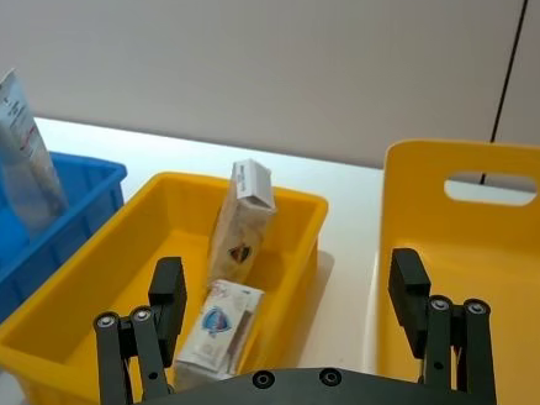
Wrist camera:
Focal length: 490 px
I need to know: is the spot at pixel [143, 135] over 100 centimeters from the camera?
No
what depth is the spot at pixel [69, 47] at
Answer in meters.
0.675
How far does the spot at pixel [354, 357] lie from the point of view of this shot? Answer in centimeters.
39.1
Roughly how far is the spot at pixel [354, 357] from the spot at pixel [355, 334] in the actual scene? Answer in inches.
0.9
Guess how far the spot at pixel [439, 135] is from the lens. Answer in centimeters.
58.7
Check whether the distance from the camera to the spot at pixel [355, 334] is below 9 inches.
No
